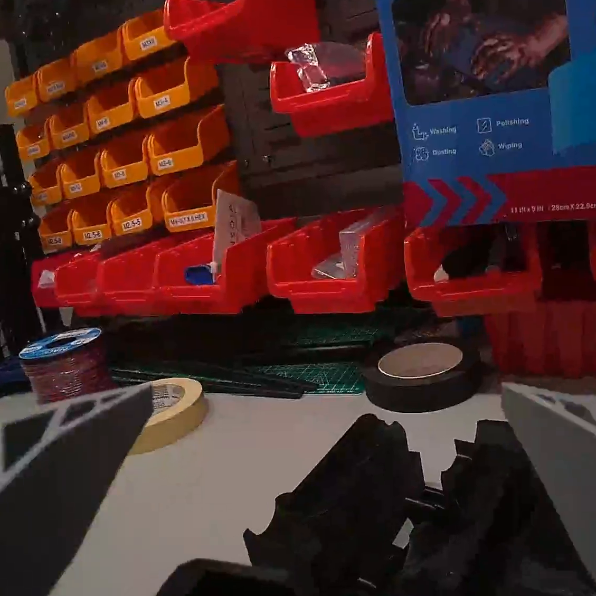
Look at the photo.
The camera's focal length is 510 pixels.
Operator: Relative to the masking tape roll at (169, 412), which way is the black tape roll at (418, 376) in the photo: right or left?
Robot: right
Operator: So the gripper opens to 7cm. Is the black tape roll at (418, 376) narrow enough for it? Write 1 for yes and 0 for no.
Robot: 0
